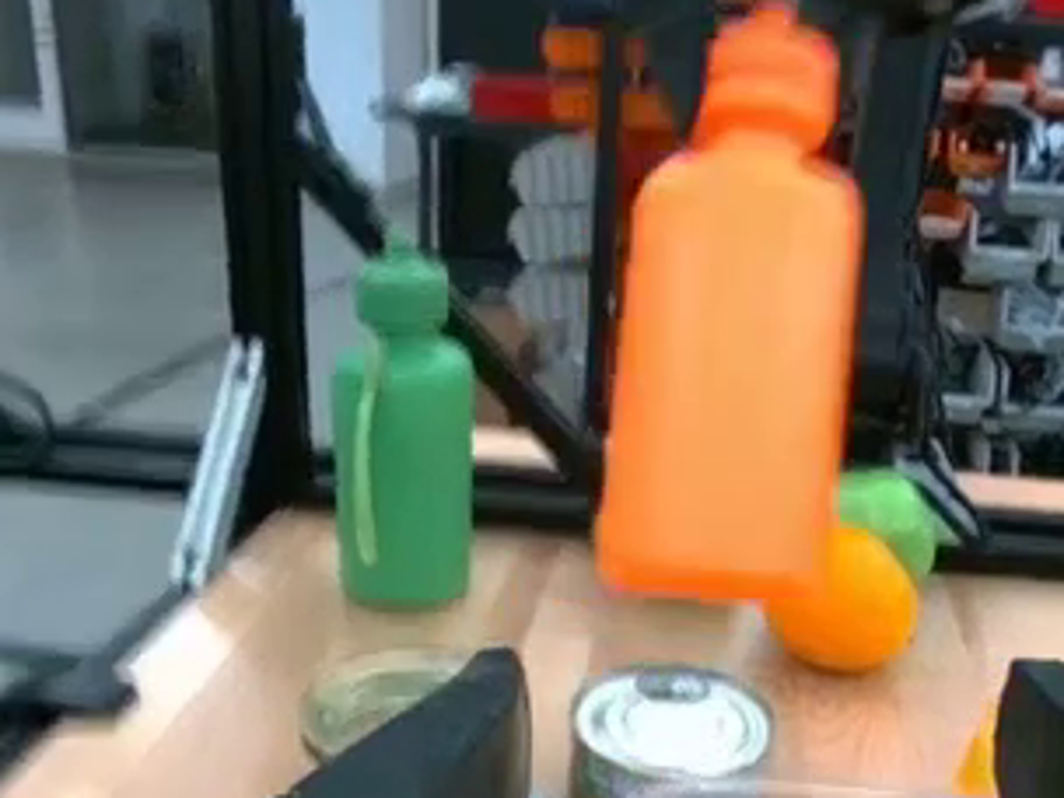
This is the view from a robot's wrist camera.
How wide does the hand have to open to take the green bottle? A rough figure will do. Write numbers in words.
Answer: sixty-eight millimetres
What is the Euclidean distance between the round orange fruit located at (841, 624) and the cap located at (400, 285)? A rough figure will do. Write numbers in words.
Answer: two hundred seventy millimetres
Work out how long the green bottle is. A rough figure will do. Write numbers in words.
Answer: one hundred eighty-three millimetres
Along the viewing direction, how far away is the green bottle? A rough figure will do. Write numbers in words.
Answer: five hundred fifty-seven millimetres
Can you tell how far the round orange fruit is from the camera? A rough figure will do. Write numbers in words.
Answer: five hundred fifty millimetres
